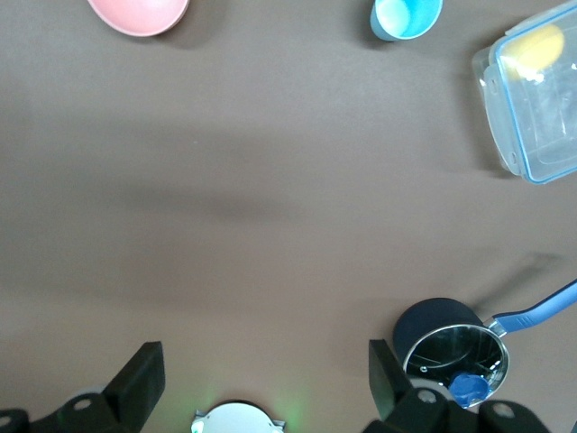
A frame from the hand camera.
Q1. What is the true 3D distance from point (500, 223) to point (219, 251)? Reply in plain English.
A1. Between point (500, 223) and point (219, 251), the distance is 47.0 centimeters.

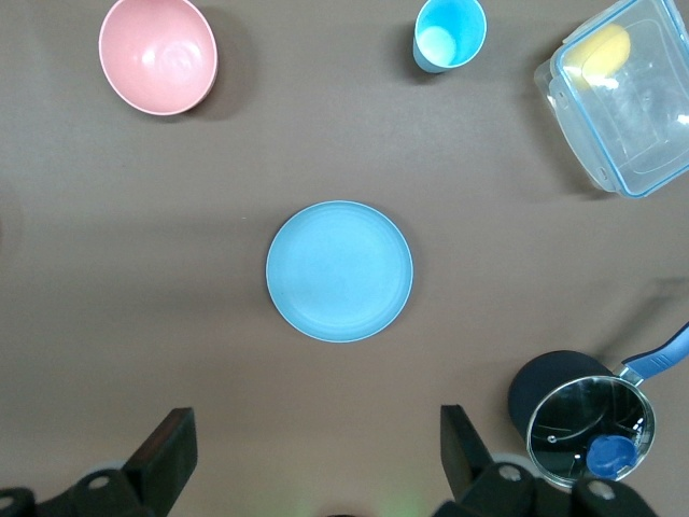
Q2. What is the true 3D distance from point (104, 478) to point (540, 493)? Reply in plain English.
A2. Between point (104, 478) and point (540, 493), the distance is 10.8 centimeters.

